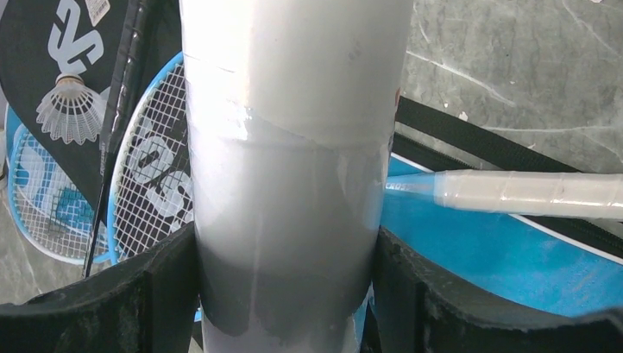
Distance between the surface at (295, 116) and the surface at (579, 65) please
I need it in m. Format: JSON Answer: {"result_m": 0.237}
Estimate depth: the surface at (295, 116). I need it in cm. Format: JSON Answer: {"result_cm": 8.8}
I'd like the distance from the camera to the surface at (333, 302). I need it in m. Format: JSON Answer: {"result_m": 0.112}
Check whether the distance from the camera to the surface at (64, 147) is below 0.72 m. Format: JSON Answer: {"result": true}
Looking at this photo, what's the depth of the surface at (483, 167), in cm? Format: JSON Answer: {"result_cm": 25.5}
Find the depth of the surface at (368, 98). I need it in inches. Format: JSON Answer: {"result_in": 3.6}
